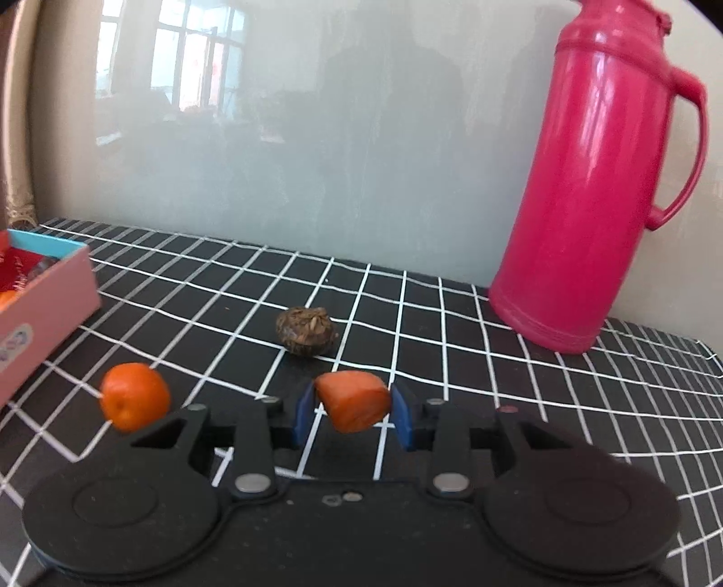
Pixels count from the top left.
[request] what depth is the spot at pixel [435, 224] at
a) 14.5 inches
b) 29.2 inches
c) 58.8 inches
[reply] a
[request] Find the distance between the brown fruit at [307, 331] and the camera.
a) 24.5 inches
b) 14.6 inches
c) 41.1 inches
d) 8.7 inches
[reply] d
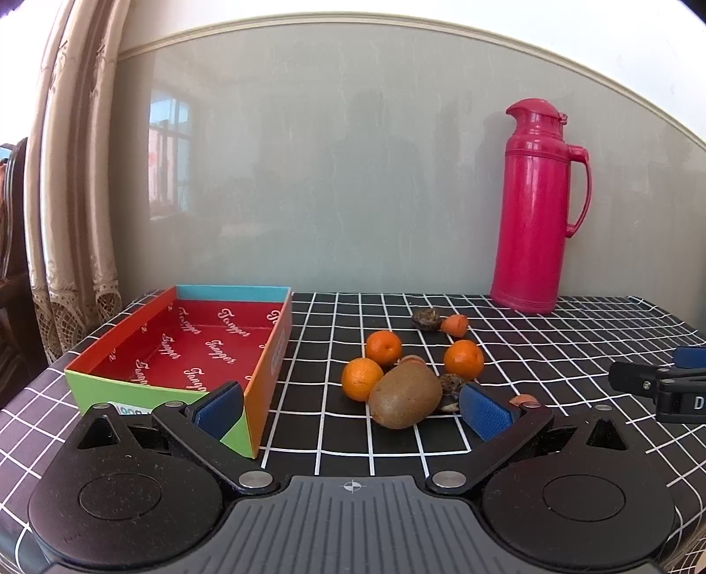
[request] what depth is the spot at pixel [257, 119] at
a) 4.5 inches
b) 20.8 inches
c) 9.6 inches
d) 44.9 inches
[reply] b
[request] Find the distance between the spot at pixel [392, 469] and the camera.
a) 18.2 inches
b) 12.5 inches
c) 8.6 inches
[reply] c
